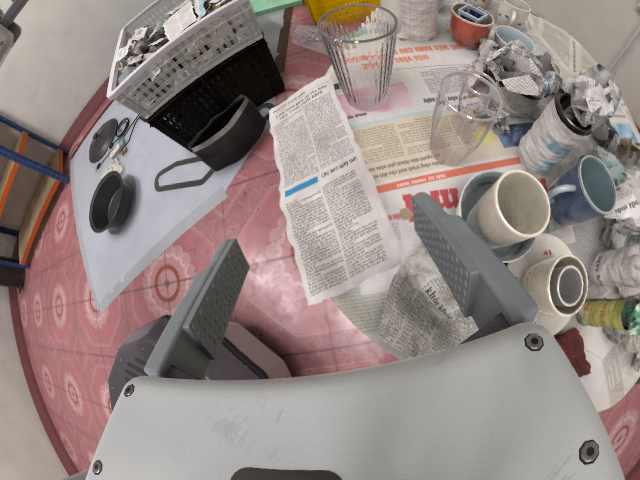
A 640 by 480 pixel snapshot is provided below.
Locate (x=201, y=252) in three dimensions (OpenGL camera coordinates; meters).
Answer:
(-0.355, -0.037, -0.728)

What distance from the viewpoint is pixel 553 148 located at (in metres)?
0.21

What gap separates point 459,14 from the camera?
28.4cm

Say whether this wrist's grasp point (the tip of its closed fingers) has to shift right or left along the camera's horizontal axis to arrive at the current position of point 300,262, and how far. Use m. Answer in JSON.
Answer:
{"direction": "left", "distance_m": 0.027}

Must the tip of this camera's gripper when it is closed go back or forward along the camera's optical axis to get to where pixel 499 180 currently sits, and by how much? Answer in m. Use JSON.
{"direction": "forward", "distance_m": 0.046}

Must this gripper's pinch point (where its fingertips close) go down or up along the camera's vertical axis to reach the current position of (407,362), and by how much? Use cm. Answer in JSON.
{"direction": "down", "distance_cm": 2.7}

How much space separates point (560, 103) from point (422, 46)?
10.48 inches

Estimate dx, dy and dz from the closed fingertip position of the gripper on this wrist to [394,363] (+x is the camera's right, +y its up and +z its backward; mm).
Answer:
(12, -28, 101)

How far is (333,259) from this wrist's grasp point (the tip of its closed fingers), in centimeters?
17.2

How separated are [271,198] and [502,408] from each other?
71.5 centimetres

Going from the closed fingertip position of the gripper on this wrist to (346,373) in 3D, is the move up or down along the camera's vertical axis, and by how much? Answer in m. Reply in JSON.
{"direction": "down", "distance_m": 0.030}

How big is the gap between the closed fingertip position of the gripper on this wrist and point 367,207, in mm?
183

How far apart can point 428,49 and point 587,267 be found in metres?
0.44

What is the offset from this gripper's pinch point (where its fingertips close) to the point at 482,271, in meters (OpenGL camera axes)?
(0.048, -0.014, 0.075)

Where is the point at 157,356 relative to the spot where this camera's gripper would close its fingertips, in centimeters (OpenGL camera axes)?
(-6.1, -4.5, 7.1)

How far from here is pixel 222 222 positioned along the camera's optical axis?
73.0 cm

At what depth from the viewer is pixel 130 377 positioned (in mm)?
430

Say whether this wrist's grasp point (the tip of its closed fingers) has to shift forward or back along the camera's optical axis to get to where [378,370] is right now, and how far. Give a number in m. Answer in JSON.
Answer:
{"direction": "back", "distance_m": 0.102}

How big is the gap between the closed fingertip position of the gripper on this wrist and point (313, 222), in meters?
0.18

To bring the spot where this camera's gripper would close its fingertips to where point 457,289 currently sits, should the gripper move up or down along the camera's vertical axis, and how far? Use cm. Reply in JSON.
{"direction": "down", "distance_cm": 2.2}
